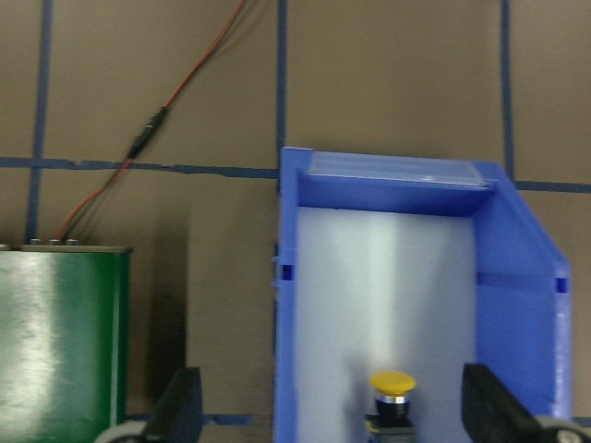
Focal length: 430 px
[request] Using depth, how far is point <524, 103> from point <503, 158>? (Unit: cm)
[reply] 6.2 centimeters
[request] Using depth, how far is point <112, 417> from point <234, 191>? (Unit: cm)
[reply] 22.6 centimeters
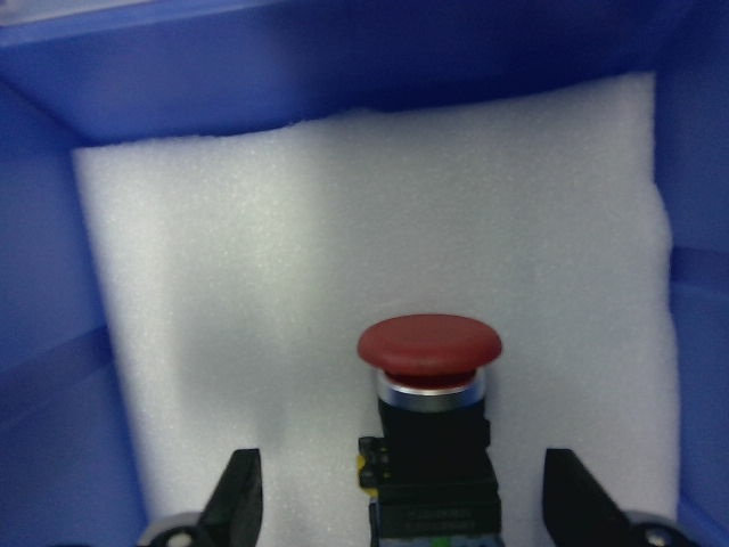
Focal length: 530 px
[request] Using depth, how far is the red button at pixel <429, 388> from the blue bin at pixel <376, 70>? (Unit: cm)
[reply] 8.4 centimeters
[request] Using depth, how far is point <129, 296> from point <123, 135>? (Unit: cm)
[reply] 4.8 centimeters
